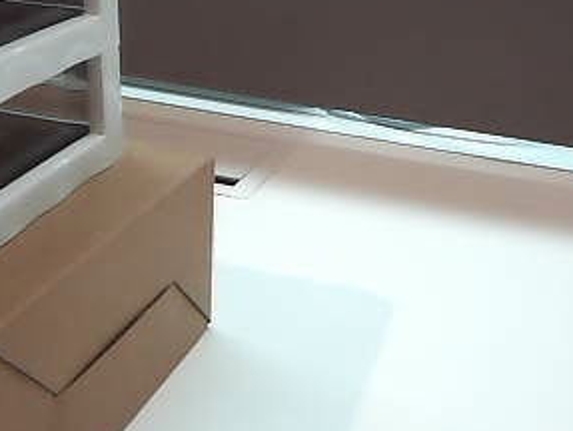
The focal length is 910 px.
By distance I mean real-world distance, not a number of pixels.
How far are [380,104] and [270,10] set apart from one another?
0.105 m

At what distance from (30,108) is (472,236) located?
293mm

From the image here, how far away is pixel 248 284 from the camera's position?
0.482 metres

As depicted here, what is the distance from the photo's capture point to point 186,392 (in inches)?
15.49

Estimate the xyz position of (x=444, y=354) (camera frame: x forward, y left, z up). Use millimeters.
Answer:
(432, -76, -67)

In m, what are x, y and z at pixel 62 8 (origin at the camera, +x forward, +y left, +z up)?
(0.351, 0.084, 0.078)

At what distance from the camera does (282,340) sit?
43.6 centimetres

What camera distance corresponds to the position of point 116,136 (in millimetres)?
394

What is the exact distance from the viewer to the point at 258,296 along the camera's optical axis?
47.2 cm

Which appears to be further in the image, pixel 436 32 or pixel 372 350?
pixel 436 32

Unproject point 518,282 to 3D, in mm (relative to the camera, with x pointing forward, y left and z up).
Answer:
(500, -129, -37)

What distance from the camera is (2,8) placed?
0.325 metres

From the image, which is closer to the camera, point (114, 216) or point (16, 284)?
point (16, 284)

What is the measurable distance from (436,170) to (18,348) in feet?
1.358

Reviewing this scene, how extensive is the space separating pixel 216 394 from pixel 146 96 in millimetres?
400

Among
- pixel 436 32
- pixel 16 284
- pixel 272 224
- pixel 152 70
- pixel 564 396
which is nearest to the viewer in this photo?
pixel 16 284

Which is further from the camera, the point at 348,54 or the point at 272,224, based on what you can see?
the point at 348,54

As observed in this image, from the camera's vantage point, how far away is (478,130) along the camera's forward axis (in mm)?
654

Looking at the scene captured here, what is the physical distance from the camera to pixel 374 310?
46.6cm

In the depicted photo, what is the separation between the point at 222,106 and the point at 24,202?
1.369ft

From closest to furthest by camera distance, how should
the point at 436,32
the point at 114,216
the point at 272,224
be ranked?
the point at 114,216, the point at 272,224, the point at 436,32

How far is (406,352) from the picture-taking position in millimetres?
432

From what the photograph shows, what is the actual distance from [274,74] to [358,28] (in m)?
0.075
